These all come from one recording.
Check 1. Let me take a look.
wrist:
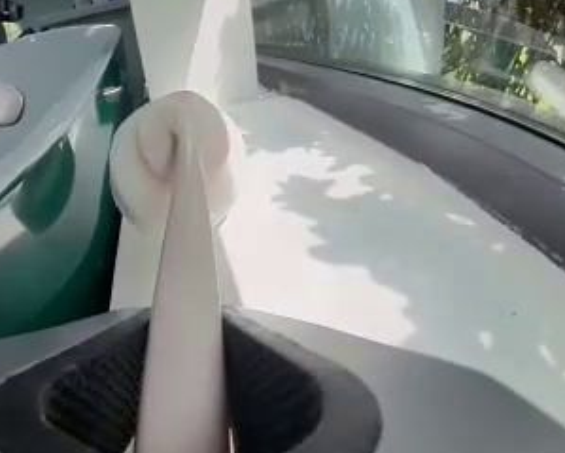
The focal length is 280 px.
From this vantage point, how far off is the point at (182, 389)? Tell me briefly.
8.3cm.

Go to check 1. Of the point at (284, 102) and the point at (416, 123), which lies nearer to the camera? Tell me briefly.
Closer: the point at (416, 123)

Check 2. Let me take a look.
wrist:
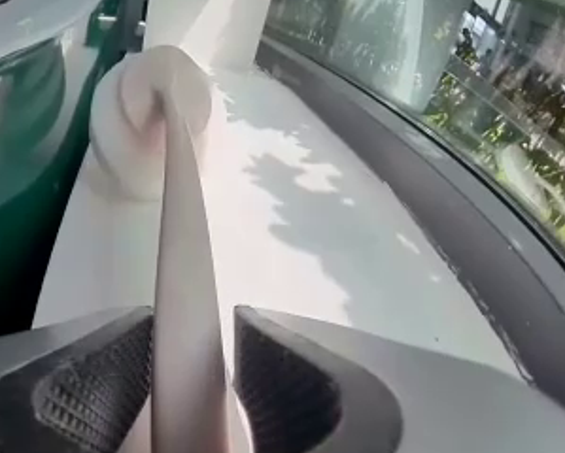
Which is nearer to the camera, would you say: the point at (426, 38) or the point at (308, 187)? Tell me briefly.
The point at (308, 187) is closest.

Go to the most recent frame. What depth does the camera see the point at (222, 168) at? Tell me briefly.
Around 22.6cm.

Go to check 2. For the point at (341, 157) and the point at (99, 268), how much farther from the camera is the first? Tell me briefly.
It's 19.9cm deeper.

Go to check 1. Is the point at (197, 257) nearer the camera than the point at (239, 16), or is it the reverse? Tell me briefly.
The point at (197, 257) is closer to the camera.

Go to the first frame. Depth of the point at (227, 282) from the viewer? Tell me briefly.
Estimated at 17.4cm.

